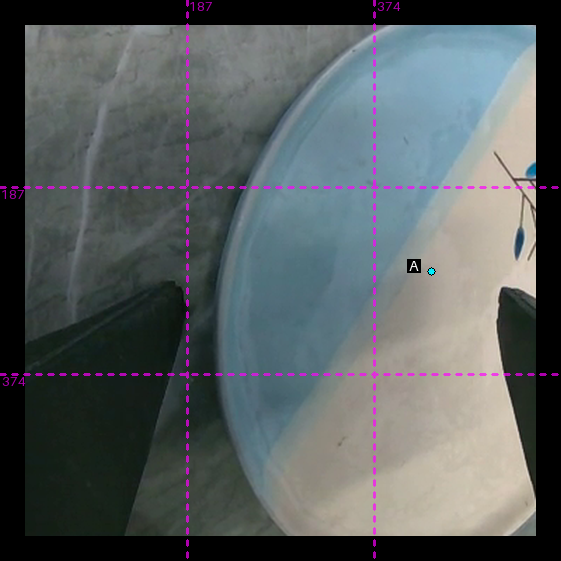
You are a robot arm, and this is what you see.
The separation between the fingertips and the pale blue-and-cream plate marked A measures 5.6 centimetres.
